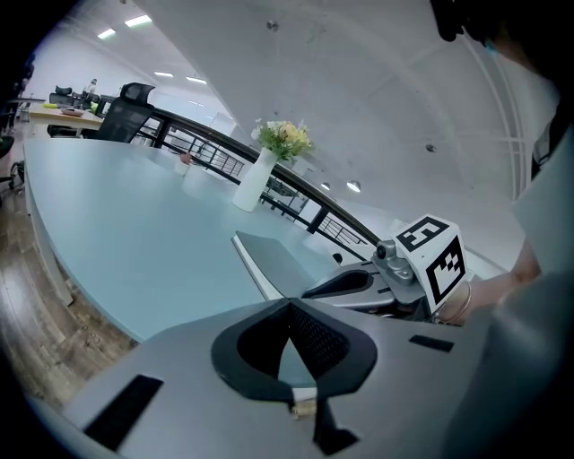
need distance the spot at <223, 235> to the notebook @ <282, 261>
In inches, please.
5.6 in
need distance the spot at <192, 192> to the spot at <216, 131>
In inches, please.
27.6 in
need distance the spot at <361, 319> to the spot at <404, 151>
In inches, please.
153.5 in
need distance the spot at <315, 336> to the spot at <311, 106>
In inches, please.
174.0 in
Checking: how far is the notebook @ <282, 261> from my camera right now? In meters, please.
0.304 m
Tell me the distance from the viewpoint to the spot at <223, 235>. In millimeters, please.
275 mm
